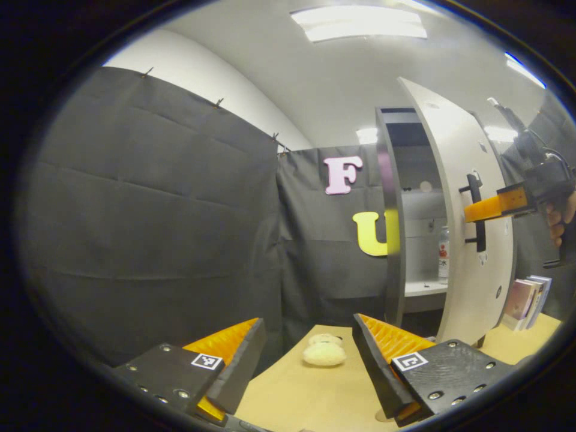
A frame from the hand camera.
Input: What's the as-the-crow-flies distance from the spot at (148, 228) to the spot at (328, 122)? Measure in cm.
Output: 420.2
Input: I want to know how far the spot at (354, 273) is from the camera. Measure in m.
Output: 1.167
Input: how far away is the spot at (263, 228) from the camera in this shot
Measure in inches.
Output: 53.8
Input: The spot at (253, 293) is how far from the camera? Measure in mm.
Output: 1075
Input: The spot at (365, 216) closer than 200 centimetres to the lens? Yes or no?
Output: yes
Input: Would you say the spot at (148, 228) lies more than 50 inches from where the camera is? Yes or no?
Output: no
